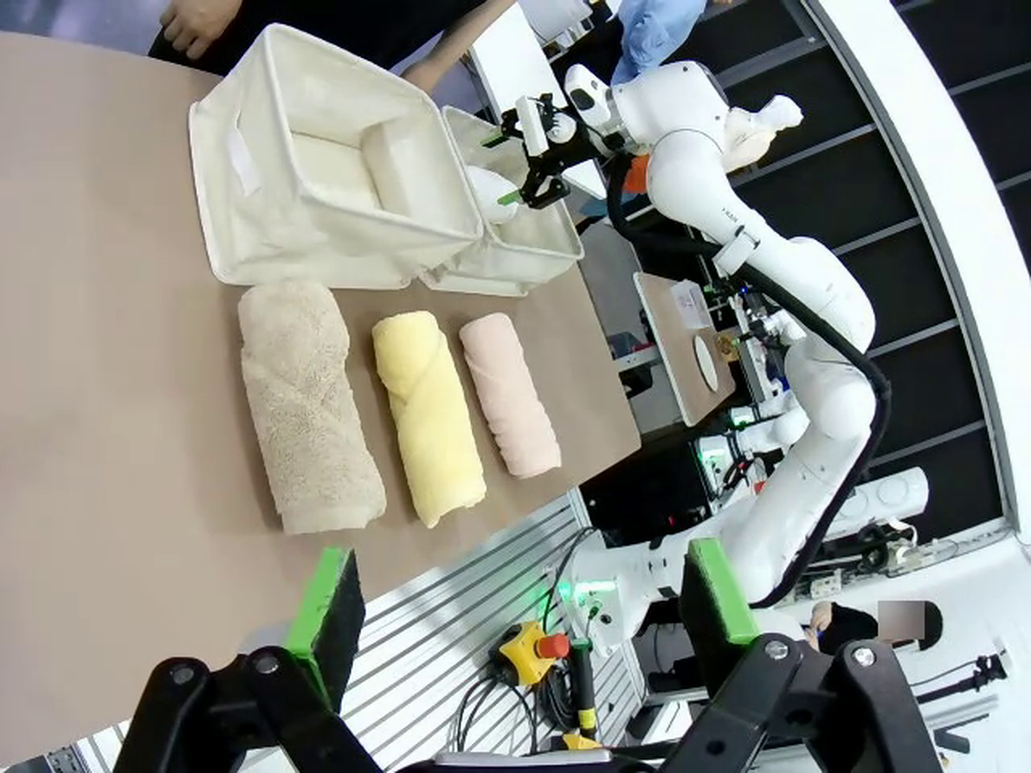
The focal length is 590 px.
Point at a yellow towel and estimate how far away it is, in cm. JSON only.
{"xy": [413, 358], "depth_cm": 58.5}
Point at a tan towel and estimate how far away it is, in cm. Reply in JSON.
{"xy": [324, 475], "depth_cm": 42.2}
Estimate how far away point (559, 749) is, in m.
0.841
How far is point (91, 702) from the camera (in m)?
0.270
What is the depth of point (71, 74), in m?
0.368
